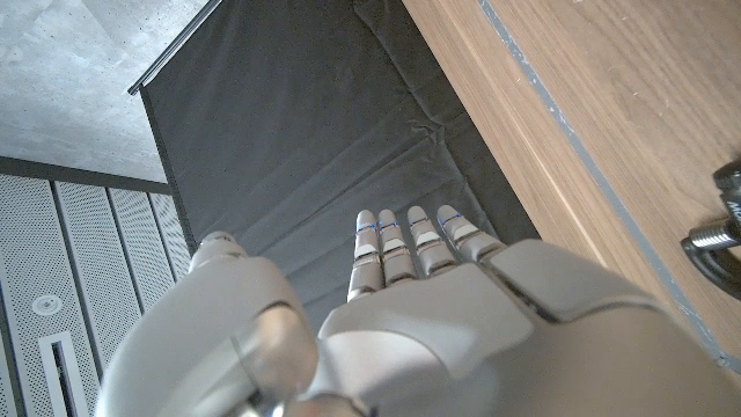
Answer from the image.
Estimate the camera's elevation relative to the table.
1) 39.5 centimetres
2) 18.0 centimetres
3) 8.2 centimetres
2) 18.0 centimetres
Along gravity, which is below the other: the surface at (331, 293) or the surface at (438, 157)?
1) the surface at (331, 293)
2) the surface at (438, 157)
2) the surface at (438, 157)
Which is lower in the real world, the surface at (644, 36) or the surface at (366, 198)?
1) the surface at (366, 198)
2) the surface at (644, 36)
2) the surface at (644, 36)
